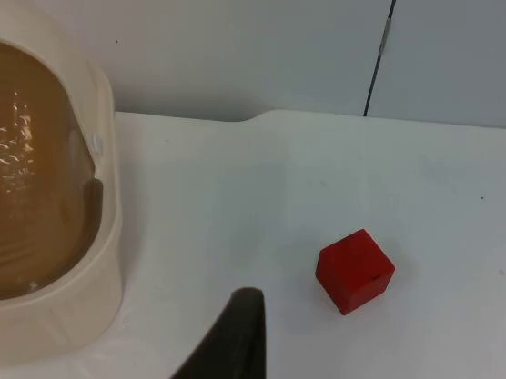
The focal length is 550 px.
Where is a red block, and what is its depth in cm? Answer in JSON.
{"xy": [354, 269], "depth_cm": 49.9}
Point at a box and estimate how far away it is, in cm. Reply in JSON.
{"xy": [87, 287], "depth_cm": 41.4}
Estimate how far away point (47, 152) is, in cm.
38.4
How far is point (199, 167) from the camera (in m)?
0.632
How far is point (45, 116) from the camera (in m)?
0.383
